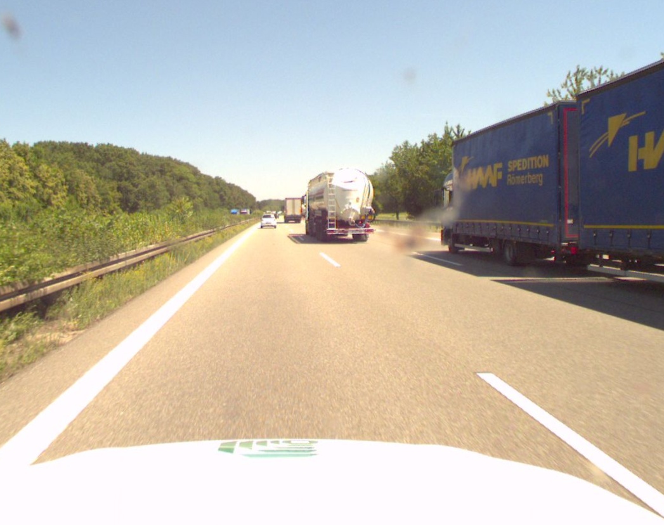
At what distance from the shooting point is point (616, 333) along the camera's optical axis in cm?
794

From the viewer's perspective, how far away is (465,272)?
1567 cm

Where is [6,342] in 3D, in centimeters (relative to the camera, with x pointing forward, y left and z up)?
(612, 340, -82)

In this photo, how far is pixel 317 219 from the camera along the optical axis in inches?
1441

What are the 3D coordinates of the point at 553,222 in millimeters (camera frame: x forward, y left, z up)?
(14674, -4910, 945)

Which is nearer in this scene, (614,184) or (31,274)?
(31,274)

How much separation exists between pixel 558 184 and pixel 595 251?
1.75m

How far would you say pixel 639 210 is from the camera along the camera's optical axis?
11610 mm

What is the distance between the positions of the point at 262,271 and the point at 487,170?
744 cm

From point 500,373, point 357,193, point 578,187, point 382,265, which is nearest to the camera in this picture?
point 500,373

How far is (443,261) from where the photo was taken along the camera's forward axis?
19.2 meters

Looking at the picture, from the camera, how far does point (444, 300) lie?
35.4ft

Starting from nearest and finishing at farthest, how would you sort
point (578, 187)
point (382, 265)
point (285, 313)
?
point (285, 313), point (578, 187), point (382, 265)

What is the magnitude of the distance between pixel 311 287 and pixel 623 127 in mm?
6560

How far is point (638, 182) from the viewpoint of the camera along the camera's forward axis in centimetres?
1160

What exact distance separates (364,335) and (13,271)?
14.4ft

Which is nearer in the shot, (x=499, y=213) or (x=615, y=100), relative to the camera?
(x=615, y=100)

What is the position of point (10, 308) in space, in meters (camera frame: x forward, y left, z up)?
(7.70, 4.24, -0.60)

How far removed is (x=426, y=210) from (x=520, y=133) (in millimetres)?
57218

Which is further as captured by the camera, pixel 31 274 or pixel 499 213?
pixel 499 213

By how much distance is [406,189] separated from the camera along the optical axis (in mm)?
79349

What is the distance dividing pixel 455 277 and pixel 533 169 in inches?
141

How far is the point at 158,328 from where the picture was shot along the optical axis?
322 inches
